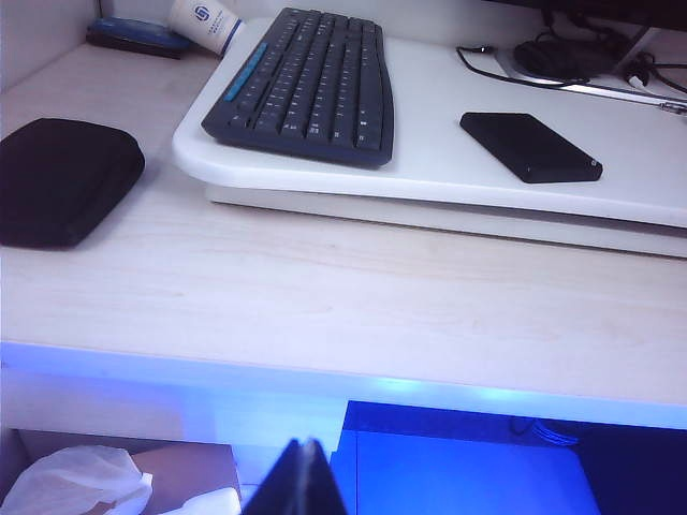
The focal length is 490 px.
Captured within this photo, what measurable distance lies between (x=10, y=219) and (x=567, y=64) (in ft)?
2.189

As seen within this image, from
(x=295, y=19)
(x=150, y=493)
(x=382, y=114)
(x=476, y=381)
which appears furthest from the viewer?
(x=295, y=19)

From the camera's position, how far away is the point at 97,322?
0.300m

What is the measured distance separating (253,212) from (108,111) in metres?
0.237

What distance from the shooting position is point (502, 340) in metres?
0.339

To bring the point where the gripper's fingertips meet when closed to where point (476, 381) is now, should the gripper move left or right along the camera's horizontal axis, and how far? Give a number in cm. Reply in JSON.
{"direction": "right", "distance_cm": 8.7}

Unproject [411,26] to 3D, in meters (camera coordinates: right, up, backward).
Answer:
(0.088, 0.349, -0.733)

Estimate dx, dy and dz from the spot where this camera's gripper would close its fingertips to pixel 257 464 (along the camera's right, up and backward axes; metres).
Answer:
(-0.102, -0.200, -0.473)

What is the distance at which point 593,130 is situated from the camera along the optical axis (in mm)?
534

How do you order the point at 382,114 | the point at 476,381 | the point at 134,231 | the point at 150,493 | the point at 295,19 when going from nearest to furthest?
the point at 476,381 → the point at 134,231 → the point at 382,114 → the point at 150,493 → the point at 295,19

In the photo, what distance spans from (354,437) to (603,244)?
789mm

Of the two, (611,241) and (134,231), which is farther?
(611,241)

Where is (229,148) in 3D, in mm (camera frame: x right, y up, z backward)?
(-93, 83, -369)

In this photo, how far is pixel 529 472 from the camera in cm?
109.6

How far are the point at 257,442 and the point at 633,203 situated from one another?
1.454 feet

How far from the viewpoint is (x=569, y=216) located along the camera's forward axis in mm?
416

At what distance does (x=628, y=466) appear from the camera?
40.31 inches

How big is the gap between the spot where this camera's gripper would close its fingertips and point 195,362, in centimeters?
21.5

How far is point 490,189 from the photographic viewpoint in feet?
1.279

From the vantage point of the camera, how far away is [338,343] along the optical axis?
12.40 inches

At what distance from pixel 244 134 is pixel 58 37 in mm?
426

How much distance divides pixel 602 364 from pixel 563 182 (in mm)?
159

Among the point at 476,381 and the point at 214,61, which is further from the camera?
the point at 214,61

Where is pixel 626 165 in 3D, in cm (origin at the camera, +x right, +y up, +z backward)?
(25.9, 8.8, -46.5)

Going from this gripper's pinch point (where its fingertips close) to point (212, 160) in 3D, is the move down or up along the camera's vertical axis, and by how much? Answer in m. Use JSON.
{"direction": "up", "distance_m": 0.110}

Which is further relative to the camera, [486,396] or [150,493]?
[150,493]

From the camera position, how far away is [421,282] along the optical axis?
37.4 centimetres
